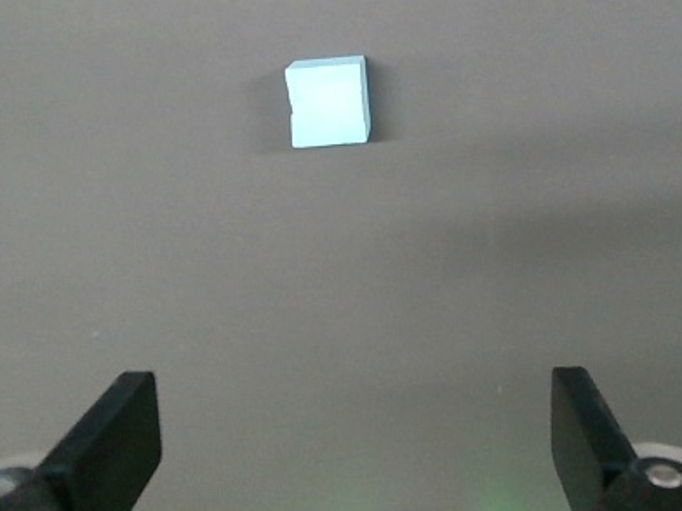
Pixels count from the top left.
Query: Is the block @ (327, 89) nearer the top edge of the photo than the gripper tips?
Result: yes
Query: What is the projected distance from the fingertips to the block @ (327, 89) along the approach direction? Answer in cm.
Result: 36.1 centimeters
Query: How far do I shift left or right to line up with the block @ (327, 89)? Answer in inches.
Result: 1.8 inches left
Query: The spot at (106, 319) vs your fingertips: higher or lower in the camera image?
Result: higher
